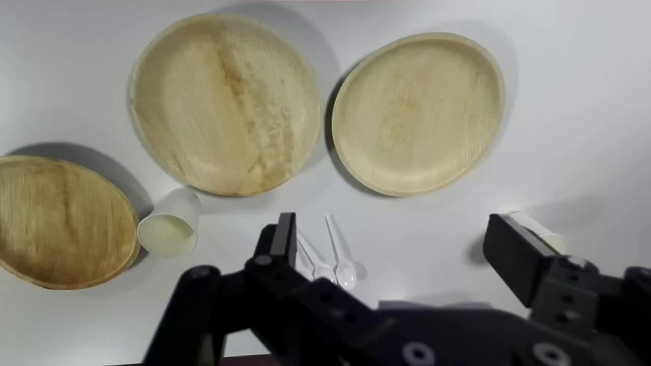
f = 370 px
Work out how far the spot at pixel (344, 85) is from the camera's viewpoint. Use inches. 19.0
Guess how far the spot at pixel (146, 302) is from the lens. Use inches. 26.3
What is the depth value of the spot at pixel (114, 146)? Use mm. 522
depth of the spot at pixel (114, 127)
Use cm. 50.8
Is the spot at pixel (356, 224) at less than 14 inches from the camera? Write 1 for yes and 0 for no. 0
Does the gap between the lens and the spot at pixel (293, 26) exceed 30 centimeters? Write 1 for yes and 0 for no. 1
